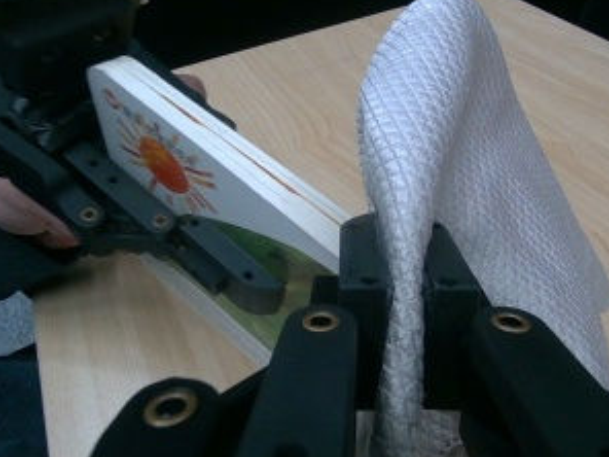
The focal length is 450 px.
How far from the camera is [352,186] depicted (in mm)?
346

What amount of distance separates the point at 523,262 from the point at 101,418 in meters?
0.225

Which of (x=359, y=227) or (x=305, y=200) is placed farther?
(x=305, y=200)

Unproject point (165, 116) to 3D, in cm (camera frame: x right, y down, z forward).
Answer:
(-4.4, -3.6, 14.8)

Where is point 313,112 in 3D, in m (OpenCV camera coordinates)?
(0.010, -0.109, 0.420)

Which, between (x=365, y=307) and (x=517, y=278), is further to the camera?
(x=517, y=278)

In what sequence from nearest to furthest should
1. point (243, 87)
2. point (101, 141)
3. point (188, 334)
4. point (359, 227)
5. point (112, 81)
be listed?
point (359, 227), point (112, 81), point (101, 141), point (188, 334), point (243, 87)

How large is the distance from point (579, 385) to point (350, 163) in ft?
1.050

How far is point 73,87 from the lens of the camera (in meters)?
0.169

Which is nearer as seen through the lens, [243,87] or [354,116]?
[354,116]

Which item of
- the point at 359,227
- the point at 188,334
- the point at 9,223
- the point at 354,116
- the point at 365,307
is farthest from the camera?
the point at 354,116

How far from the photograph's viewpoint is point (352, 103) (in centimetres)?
42.4

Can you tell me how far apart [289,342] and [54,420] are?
9.22 inches

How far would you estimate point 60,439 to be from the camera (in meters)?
0.237

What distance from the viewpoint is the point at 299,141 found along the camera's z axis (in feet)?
1.281

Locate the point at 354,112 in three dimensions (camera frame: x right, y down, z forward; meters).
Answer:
(0.048, -0.108, 0.415)

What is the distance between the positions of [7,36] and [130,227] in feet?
0.219

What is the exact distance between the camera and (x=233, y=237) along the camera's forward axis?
0.534 feet

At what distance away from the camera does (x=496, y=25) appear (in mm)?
515

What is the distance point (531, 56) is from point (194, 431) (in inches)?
20.64

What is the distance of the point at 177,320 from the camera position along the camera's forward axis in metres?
0.279

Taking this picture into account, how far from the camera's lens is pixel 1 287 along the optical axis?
0.893ft

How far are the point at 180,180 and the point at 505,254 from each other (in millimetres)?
112
